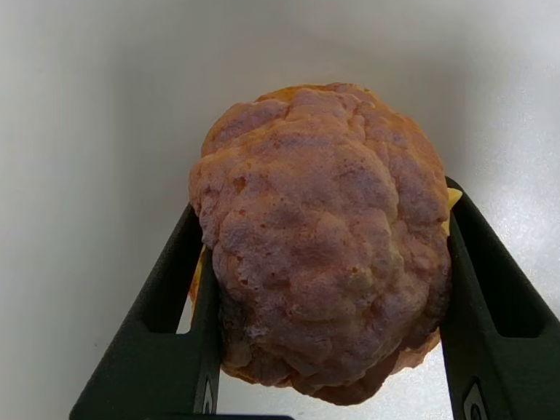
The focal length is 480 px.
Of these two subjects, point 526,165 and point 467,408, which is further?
point 526,165

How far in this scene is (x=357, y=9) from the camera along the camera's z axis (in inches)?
5.21

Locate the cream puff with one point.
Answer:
[322, 242]

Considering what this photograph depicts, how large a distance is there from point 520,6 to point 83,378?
0.18 metres

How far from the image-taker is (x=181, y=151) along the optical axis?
0.14 meters

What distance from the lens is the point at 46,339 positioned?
159 millimetres

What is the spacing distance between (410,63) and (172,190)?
80 millimetres

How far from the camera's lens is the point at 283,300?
9.9 cm

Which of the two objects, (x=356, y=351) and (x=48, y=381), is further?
(x=48, y=381)

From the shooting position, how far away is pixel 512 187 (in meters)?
0.15

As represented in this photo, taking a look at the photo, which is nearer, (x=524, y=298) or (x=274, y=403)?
(x=524, y=298)

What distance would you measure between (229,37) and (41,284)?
0.322 feet

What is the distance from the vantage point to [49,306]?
0.15m

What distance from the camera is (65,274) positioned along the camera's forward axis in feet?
0.50

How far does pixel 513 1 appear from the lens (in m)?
0.13

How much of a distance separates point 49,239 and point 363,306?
0.10 metres

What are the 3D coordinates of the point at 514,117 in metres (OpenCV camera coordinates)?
(0.070, -0.028, 0.141)

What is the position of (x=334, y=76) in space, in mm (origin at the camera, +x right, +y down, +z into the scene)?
(16, -39, 137)
